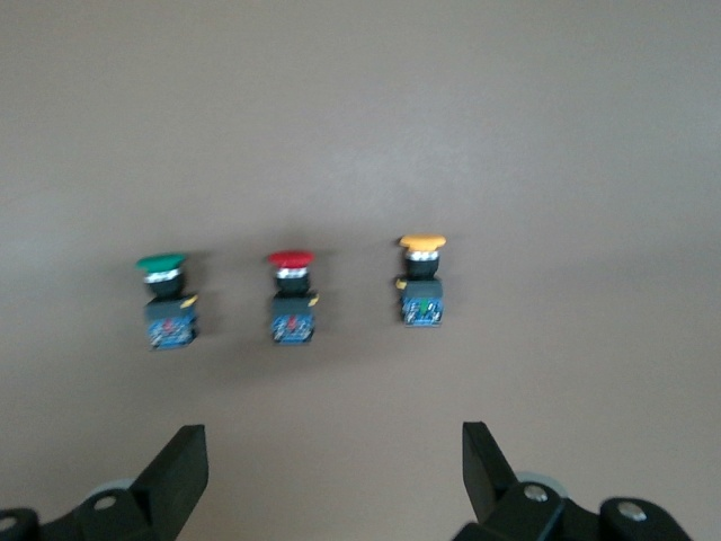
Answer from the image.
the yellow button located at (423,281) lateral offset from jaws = Right: 66 mm.
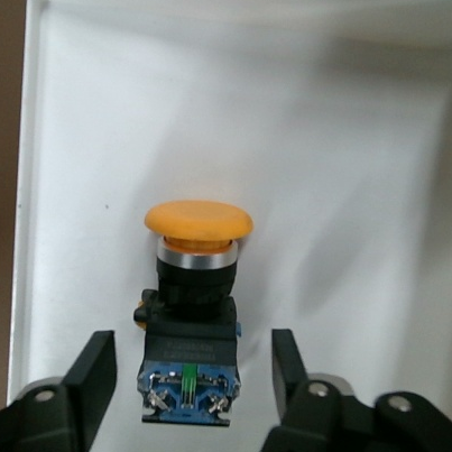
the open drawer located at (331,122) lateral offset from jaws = Right: 55 mm.
